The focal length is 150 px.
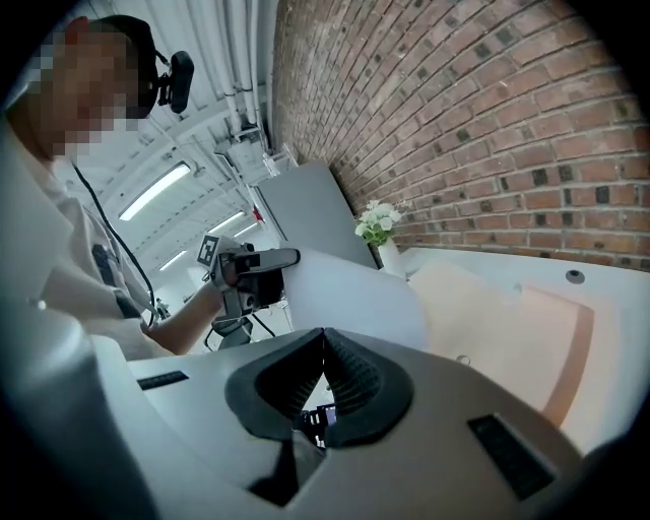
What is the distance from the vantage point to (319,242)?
39.61 inches

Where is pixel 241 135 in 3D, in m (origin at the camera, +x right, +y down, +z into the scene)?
(-1.091, -1.574, 1.544)

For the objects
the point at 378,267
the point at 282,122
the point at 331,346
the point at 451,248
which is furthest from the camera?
the point at 282,122

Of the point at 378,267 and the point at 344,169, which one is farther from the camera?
the point at 378,267

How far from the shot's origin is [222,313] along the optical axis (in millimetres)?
236

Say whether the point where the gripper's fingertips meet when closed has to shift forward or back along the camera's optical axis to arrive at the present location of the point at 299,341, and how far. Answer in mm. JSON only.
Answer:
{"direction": "back", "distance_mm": 21}

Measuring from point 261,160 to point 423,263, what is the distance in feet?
9.579

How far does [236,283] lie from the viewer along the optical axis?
230mm

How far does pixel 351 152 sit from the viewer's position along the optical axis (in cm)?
79.5

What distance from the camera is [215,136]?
1611 mm

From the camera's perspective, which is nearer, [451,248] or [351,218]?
[451,248]

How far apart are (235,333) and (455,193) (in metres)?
2.287

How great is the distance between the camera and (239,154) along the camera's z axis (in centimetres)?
191.8

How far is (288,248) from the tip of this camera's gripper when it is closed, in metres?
0.153

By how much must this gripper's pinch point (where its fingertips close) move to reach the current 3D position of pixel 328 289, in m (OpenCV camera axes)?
(0.012, -0.003, 0.123)

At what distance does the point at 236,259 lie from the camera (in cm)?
23.3

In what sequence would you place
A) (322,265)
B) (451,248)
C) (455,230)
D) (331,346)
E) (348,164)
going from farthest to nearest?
(348,164)
(451,248)
(455,230)
(322,265)
(331,346)

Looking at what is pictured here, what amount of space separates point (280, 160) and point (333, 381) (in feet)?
6.006

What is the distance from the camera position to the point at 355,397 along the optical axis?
0.224 ft

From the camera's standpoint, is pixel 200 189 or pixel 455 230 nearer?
pixel 455 230

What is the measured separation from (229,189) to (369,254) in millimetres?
3609

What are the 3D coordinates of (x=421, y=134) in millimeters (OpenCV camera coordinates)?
(342, -434, 407)

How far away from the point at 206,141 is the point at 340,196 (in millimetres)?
2284

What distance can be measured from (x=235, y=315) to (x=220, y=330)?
2009 millimetres

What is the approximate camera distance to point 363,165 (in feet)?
2.562

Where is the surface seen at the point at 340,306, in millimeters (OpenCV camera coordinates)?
(23, 73, 222)

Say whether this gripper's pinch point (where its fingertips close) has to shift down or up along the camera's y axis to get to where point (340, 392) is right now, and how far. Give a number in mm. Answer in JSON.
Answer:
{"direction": "down", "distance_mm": 36}
